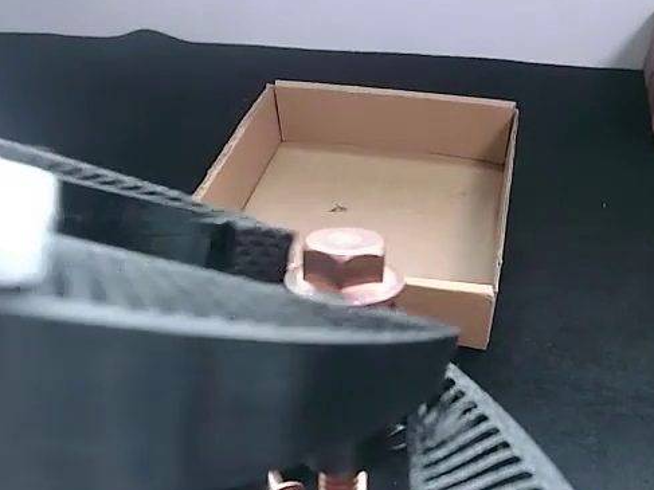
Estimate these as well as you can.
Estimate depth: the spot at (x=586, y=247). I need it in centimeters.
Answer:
Roughly 31 centimeters.
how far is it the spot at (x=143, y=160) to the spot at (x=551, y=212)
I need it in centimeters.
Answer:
They're about 25 centimeters apart.
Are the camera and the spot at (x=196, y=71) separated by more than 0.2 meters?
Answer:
yes
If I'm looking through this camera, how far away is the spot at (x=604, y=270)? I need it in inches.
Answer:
It's about 12 inches away.
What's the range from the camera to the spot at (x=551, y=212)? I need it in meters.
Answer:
0.33 meters.
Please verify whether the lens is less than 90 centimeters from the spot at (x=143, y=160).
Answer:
yes
